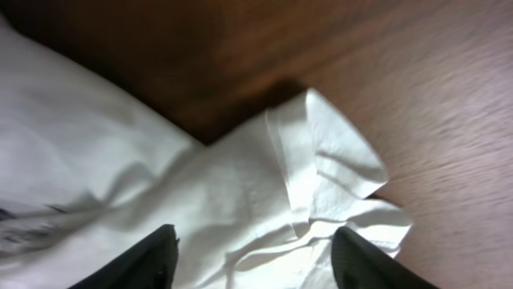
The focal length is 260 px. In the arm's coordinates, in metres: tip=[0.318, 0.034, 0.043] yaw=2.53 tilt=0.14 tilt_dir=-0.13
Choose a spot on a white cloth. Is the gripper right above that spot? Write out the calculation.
White cloth: pixel (257, 197)
Where the gripper would land: (265, 170)
Offset right in the image ≈ -0.004 m
Offset up in the image ≈ -0.017 m
Image right, in the arm's axes = (cos(yaw), sin(yaw)) = (cos(2.53), sin(2.53)) = (-0.819, 0.574)
Image up, in the arm's axes = (-sin(yaw), cos(yaw)) = (-0.574, -0.819)
Move = offset right × image right + offset up × image up = -0.004 × (-0.819, 0.574) + (-0.017) × (-0.574, -0.819) = (0.013, 0.012) m
Target = tip + move = (0.318, 0.034) + (0.013, 0.012) = (0.331, 0.046) m
Distance to move = √(0.013² + 0.012²) = 0.018 m
Lined up (within 0.02 m)? 0.018 < 0.02, so yes
